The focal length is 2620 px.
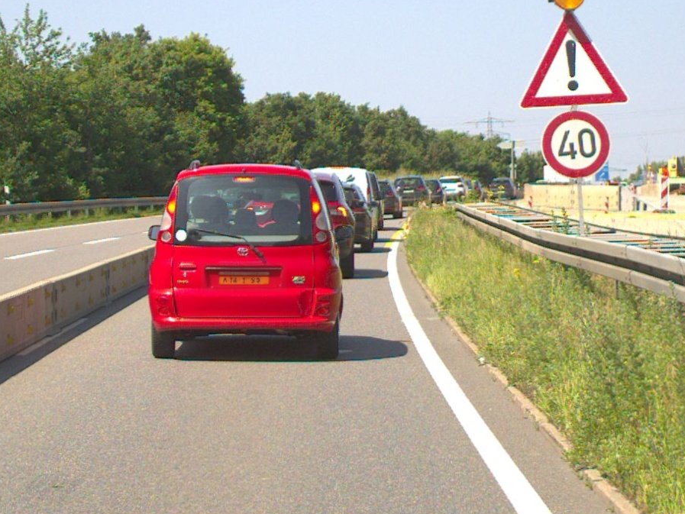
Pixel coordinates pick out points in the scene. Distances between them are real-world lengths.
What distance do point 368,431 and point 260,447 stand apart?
122 centimetres

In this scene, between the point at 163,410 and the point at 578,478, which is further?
the point at 163,410

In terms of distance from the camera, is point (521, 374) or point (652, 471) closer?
point (652, 471)

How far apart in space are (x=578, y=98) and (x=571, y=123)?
27cm

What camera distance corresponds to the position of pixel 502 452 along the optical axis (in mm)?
14842

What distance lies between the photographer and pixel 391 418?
16987 millimetres

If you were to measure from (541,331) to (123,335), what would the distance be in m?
5.92

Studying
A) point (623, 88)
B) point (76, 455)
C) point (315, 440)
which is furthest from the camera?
point (623, 88)

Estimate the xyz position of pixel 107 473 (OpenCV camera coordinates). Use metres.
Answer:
(-1.24, 1.13, 13.74)

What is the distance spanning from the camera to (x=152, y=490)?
13023mm

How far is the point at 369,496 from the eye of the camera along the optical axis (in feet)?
42.2

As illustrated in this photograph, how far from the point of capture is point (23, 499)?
1255 cm

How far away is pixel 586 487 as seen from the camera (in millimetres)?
13253

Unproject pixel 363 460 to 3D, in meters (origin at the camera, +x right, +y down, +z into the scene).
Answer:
(0.12, 1.12, 14.41)

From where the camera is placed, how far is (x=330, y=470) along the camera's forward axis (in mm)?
13983

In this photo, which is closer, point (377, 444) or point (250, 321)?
point (377, 444)

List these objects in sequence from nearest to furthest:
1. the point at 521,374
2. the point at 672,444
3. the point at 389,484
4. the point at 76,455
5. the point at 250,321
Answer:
the point at 672,444, the point at 389,484, the point at 76,455, the point at 521,374, the point at 250,321

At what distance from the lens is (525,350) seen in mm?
20787

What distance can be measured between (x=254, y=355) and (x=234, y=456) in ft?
27.8

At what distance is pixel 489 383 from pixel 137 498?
731cm

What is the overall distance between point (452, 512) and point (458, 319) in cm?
1645

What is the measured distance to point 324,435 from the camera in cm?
1579

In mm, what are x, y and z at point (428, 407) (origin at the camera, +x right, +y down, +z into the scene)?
(588, 1020, 17885)
